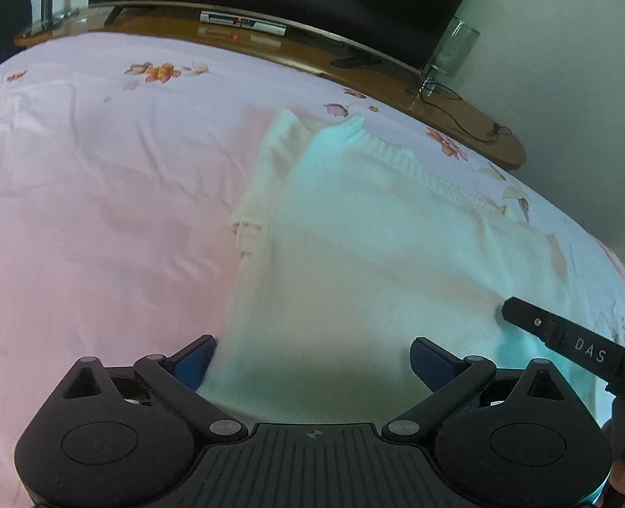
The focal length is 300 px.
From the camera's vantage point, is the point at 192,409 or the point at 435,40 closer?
the point at 192,409

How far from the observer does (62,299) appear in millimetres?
130

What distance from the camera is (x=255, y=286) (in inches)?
6.72

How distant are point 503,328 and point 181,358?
0.803 ft

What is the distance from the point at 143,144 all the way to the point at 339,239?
18.2cm

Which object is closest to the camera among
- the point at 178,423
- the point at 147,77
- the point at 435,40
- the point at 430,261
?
the point at 178,423

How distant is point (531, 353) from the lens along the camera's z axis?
21.0cm

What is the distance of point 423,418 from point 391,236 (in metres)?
0.186

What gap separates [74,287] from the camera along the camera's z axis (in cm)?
13.7

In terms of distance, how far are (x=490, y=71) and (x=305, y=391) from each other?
1221mm

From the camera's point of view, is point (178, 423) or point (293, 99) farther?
point (293, 99)

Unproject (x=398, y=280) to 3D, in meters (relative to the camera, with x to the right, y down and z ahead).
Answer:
(0.062, 0.019, 0.213)

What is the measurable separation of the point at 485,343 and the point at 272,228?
0.604 feet

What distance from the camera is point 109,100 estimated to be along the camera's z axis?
238mm

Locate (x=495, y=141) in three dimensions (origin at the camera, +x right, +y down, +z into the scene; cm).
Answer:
(58.6, -36.7, 80.3)

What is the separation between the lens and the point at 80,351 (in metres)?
0.120

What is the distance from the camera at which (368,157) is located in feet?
0.968

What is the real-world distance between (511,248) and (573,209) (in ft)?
4.484

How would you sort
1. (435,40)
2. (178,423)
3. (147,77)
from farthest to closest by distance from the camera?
(435,40) → (147,77) → (178,423)

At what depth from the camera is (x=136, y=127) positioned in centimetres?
22.6

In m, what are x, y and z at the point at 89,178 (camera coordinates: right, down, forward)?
(-0.169, -0.059, 0.181)

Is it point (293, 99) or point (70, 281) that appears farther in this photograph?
point (293, 99)

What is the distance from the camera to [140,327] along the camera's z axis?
0.141 m
